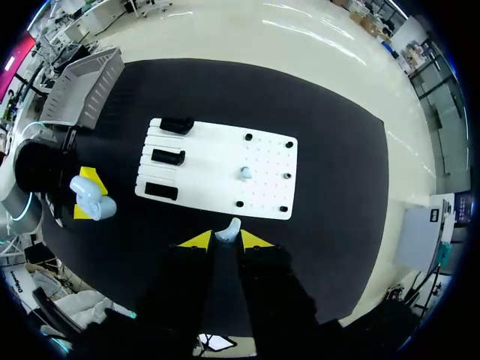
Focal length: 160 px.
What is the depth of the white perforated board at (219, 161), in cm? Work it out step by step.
True size ≈ 15.7 cm
Endpoints: (212, 210), (225, 125)
Size in the image = sqrt((225 - 212)^2 + (210 - 125)^2) = 86 px
Distance = focal length * true size / size in the image = 160 * 15.7 / 86 = 29.2 cm
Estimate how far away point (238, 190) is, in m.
0.274
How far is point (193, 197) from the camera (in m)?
0.268
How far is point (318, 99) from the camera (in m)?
0.316
